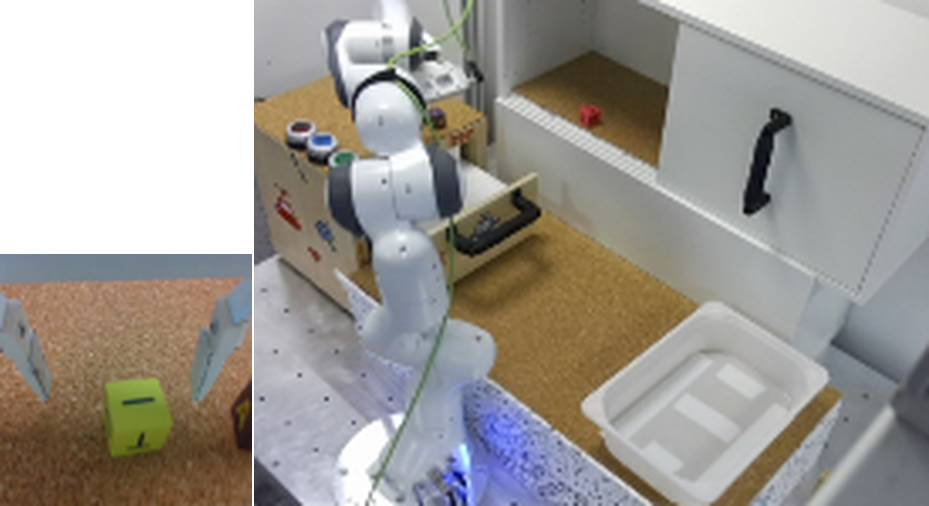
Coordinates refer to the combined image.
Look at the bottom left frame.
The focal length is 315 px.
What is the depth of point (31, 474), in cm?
18.8
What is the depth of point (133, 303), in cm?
29.4
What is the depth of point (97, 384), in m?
0.234
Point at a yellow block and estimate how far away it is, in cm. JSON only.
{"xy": [139, 417], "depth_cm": 18.0}
